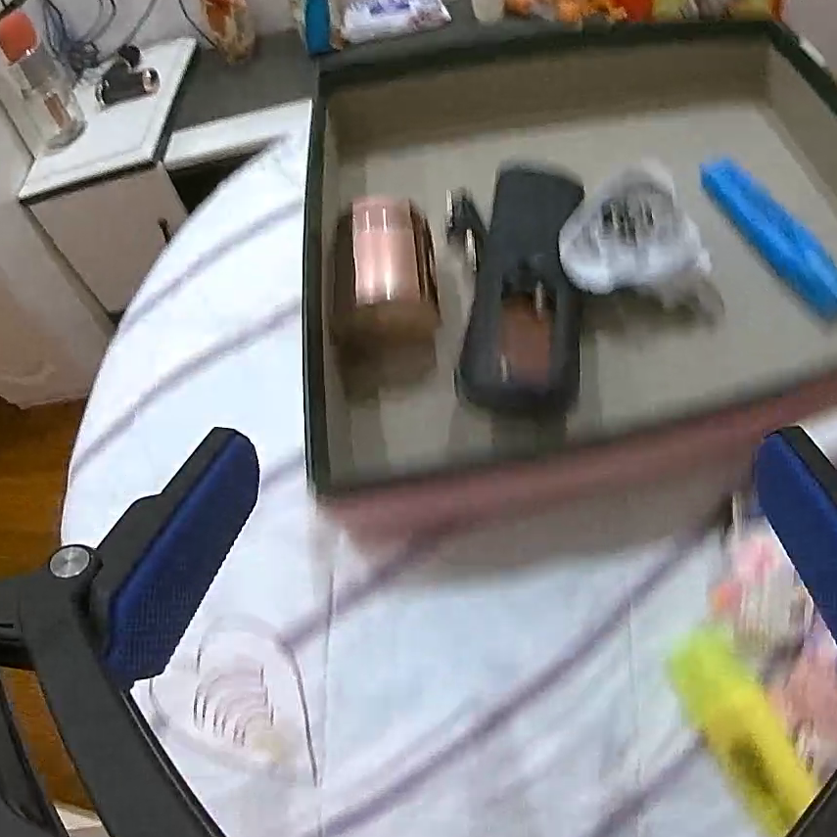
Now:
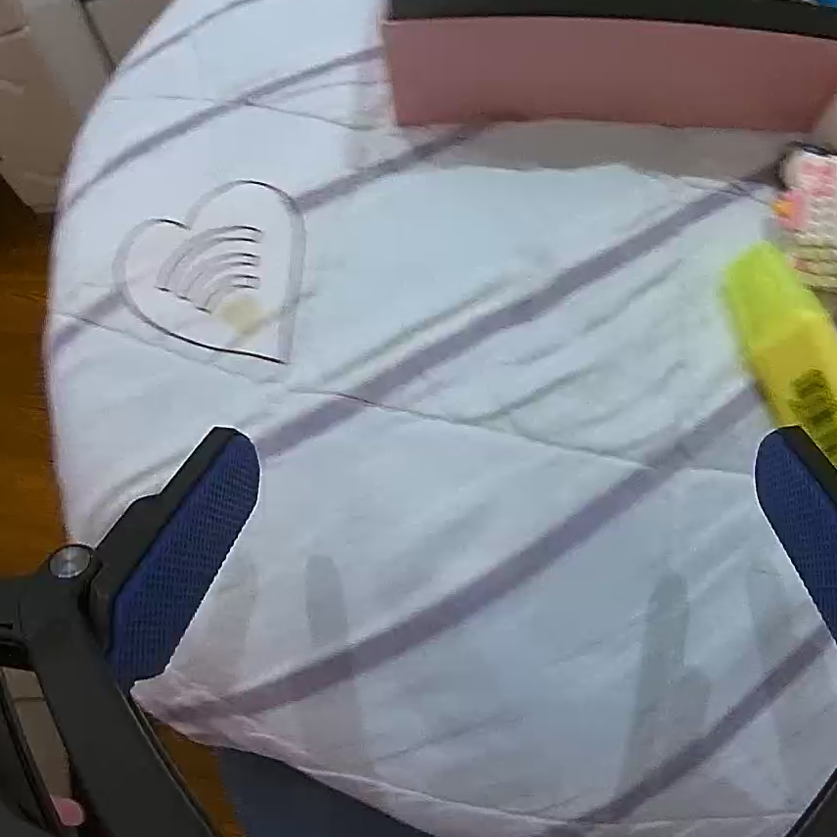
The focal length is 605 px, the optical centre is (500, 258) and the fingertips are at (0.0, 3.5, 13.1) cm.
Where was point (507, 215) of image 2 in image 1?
[469, 635]
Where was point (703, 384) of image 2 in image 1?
[656, 749]
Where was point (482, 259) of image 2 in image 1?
[454, 681]
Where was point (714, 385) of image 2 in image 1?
[665, 747]
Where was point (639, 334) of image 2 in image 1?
[599, 718]
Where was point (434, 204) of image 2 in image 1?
[403, 631]
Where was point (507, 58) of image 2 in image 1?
[441, 503]
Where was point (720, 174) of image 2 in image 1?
[665, 531]
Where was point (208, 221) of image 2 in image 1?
[215, 662]
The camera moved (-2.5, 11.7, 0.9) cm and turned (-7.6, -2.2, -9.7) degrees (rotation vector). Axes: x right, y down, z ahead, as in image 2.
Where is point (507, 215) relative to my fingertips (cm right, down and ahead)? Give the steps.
Same point in image 1: (469, 635)
Lens distortion: too large to triangulate
Estimated depth ≈ 18.9 cm
Right of the camera = (x - centre x) × depth / focal length = (507 - 500) × 18.9 / 605 = 0.2 cm
Down from the camera = (y - centre y) × depth / focal length = (215 - 258) × 18.9 / 605 = -1.3 cm
Offset = (right, down, depth) - fingertips = (0.2, -1.3, 18.9) - (0.0, 3.5, 13.1) = (0.2, -4.8, 5.8) cm
Would the fingertips close on that exact spot? no
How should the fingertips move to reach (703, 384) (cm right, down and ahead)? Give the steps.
Same point in image 1: (656, 749)
Lens distortion: too large to triangulate
Estimated depth ≈ 16.0 cm
Right of the camera ≈ 5.7 cm
Down from the camera ≈ 3.5 cm
Offset = (right, down, depth) - fingertips = (5.7, 3.5, 16.0) - (0.0, 3.5, 13.1) = (5.7, 0.0, 2.9) cm
Would the fingertips close on that exact spot? no
